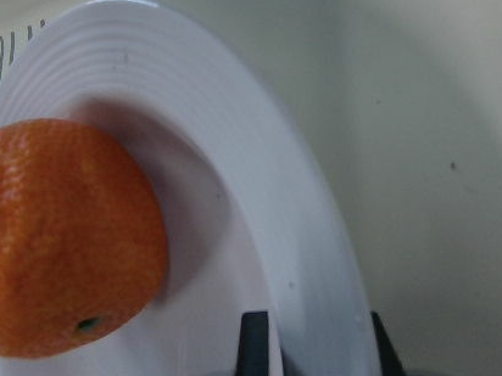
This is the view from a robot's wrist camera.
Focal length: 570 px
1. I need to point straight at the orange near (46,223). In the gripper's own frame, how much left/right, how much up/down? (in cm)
7.9 cm left, 3.2 cm up
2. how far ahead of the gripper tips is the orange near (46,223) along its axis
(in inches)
0.7 in
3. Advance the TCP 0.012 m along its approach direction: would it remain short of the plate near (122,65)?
Yep
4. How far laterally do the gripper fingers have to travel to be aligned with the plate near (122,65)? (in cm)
5.6 cm left
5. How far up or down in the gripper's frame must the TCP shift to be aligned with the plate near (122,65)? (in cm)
8.0 cm up
